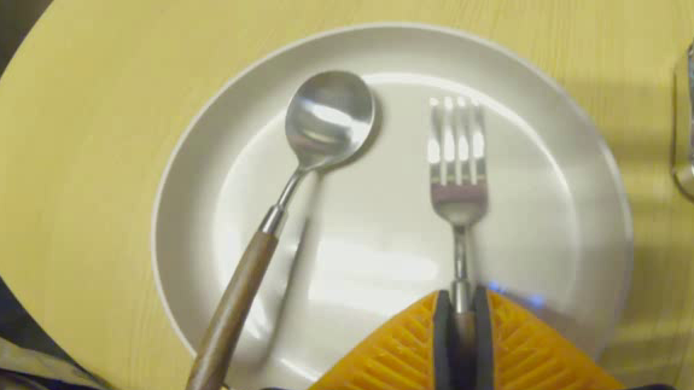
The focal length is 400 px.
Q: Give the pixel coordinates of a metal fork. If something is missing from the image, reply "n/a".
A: x=458, y=174
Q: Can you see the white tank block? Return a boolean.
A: False
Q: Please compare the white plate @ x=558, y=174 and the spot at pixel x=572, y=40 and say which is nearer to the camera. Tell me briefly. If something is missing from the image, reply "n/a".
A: The white plate @ x=558, y=174 is nearer.
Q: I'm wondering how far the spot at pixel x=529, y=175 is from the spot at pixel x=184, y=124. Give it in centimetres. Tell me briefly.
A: I get 20.9 centimeters.
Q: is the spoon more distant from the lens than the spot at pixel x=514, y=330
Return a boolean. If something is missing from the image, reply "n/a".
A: True
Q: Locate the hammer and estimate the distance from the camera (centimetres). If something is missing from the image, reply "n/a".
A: n/a
